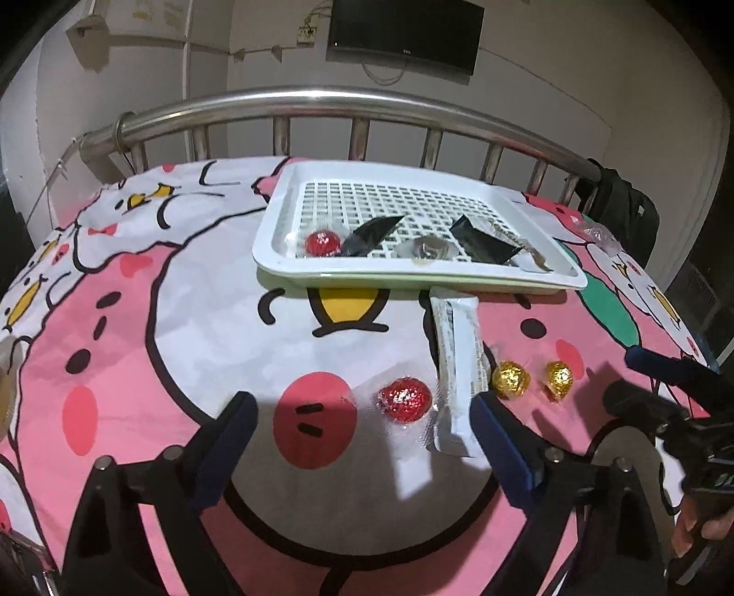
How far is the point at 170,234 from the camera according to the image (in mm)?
242

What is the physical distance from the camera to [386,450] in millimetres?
135

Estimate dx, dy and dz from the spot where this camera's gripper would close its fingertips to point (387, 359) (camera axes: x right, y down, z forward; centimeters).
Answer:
(1.6, -0.7, 4.6)

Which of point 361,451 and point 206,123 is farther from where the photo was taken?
point 206,123

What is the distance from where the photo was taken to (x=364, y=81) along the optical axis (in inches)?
41.84

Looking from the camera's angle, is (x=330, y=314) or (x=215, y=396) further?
(x=330, y=314)

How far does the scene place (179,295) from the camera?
182 millimetres

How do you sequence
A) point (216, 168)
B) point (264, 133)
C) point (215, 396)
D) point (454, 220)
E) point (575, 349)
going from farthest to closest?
point (264, 133), point (216, 168), point (454, 220), point (575, 349), point (215, 396)

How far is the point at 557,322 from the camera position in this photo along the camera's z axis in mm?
226

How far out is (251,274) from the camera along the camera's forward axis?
0.212 meters

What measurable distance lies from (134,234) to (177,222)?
5.6 cm

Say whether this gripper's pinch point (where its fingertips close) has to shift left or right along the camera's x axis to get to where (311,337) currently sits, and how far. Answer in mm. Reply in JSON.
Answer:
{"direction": "left", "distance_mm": 33}

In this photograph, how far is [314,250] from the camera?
209 mm

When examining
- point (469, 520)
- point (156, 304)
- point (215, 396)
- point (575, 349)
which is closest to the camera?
point (469, 520)

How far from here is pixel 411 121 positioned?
40.2 centimetres

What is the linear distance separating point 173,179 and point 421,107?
1.436 ft

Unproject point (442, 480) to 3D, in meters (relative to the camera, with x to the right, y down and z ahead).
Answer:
(0.042, 0.085, 0.125)

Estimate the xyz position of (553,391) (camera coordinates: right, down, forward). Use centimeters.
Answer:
(13.4, 5.3, 16.1)

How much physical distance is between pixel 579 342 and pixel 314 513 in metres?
0.260

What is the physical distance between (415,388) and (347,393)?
3.9 centimetres

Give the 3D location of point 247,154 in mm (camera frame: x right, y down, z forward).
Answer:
(-621, -876, 1260)

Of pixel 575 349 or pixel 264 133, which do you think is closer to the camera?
pixel 575 349

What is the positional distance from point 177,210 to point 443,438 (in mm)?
355

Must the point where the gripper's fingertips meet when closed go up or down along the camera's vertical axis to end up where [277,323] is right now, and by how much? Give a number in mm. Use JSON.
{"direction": "up", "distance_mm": 30}

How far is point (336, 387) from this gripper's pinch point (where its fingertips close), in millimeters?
32

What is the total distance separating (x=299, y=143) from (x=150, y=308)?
1436mm

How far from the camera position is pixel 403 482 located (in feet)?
0.404
